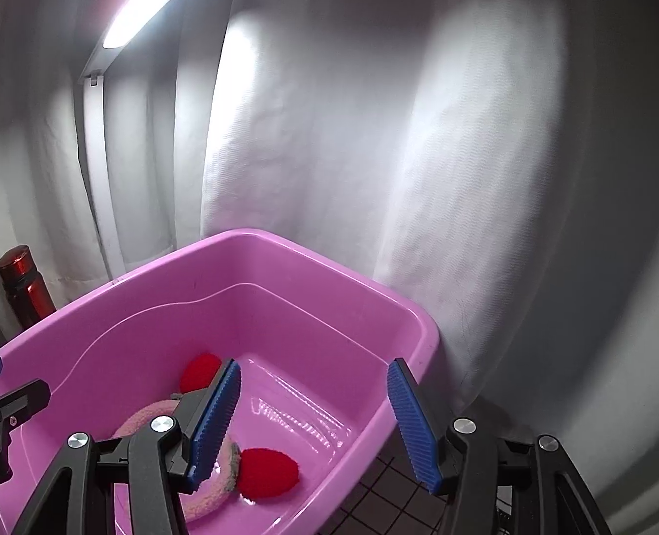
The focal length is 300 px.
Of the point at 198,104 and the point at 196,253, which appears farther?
the point at 198,104

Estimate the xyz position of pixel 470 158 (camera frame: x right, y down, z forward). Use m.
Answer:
(0.094, -0.075, 0.178)

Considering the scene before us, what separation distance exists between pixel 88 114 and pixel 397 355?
1.594 feet

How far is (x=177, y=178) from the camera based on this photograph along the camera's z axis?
1.345 ft

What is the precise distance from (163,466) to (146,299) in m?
0.252

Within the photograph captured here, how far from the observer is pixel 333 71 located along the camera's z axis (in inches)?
10.37

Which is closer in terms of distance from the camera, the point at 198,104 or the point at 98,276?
the point at 198,104

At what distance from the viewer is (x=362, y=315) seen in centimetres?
28.9

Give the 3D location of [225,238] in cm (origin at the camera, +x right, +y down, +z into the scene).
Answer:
(-11.5, -3.4, 32.4)

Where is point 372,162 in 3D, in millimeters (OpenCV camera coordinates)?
(46, -112, 304)

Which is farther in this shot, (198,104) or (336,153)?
(198,104)

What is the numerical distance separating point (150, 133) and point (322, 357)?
431 millimetres

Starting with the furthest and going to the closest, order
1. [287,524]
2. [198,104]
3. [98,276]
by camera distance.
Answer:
[98,276] > [198,104] > [287,524]

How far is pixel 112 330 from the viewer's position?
0.233 m

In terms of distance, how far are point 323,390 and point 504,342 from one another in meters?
0.228

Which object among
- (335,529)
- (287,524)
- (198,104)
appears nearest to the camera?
(287,524)

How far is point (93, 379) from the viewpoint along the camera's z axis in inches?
8.63

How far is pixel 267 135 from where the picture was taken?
0.282 metres

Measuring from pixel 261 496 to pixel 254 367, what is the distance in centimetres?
19.0

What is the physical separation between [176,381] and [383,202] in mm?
323

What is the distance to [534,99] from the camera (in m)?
0.127

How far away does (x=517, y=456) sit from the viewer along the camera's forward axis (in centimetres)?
6.3

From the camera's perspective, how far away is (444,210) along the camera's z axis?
0.692ft
